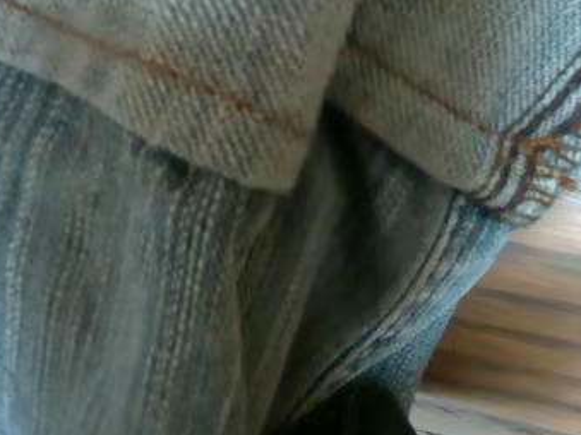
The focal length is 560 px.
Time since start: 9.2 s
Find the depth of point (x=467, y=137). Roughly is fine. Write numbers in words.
seventy-nine millimetres
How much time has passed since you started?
9.2 seconds
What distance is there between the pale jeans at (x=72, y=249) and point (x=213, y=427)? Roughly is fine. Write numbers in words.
thirty-eight millimetres
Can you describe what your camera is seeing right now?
I'm looking very closely at some folded, faded denim with visible seams and stitching. A brown, wood-grained surface shows at the lower right, and the view is a bit blurry.
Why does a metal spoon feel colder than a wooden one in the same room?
Metal conducts heat away from your hand faster than wood does, so it feels colder even at the same temperature.
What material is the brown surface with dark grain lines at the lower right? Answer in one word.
Wood
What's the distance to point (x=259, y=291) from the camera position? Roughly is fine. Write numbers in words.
ninety millimetres
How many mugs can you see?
I can see no mugs.
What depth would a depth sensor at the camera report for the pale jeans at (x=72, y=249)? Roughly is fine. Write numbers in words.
ninety-nine millimetres
